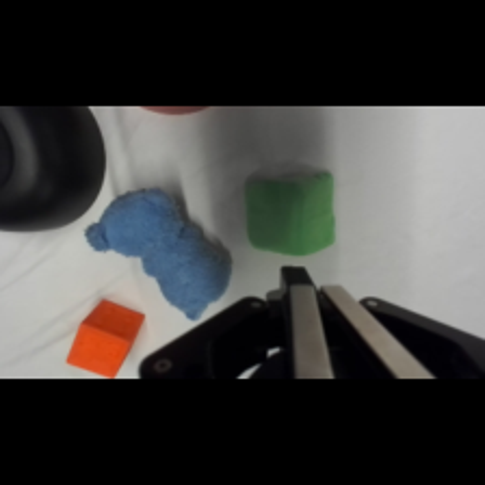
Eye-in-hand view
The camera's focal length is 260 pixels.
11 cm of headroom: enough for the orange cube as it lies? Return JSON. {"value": true}
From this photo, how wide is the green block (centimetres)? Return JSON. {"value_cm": 10.0}
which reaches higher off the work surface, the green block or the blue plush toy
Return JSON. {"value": "blue plush toy"}
